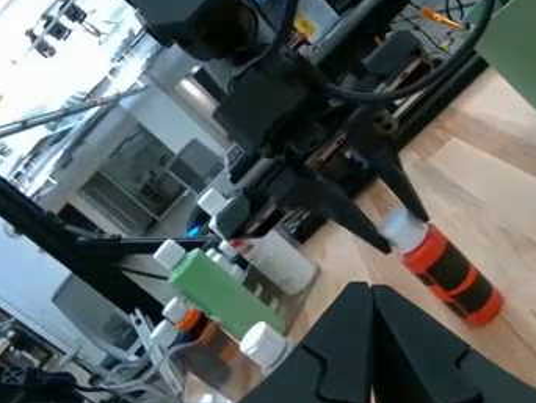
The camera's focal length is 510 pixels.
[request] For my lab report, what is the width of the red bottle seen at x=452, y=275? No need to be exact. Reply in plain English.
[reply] That'd be about 0.03 m.
